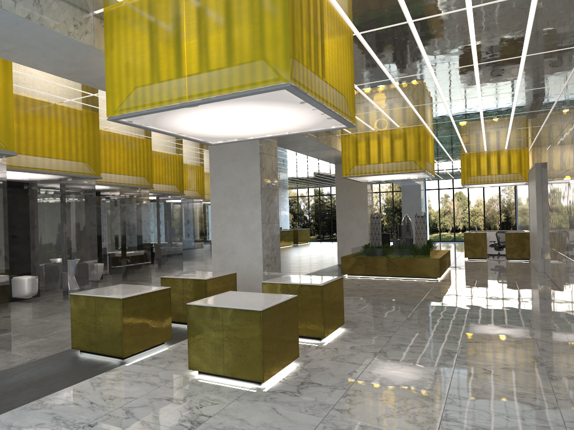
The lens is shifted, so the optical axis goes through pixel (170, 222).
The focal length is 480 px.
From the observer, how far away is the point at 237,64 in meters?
6.41

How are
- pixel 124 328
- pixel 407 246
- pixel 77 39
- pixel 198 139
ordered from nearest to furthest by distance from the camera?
pixel 77 39 < pixel 124 328 < pixel 198 139 < pixel 407 246

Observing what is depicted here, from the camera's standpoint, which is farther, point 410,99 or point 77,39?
point 410,99

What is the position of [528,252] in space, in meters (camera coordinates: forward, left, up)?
(24.90, -18.63, -1.59)

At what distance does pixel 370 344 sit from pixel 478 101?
9835 mm

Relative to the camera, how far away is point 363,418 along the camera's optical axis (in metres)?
5.82

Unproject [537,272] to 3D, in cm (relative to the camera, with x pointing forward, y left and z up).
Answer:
(1972, -1512, -209)

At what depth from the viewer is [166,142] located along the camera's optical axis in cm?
2045

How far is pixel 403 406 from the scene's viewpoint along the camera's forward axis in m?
6.15

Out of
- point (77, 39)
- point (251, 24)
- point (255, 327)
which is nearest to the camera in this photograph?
point (251, 24)

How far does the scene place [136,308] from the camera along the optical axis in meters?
8.70

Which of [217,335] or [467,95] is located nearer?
[217,335]

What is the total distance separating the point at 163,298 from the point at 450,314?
7517mm

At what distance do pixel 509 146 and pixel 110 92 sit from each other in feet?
81.7

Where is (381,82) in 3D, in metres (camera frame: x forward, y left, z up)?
(12.18, -5.38, 3.57)

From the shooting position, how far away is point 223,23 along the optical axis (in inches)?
257

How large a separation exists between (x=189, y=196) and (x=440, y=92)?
16025 millimetres

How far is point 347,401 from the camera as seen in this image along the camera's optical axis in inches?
251

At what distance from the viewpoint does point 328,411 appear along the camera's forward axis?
6.05 metres

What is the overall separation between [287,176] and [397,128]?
63.4 ft

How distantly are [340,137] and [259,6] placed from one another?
15345 millimetres

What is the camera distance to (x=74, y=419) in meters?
6.02

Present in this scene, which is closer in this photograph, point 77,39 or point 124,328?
point 77,39
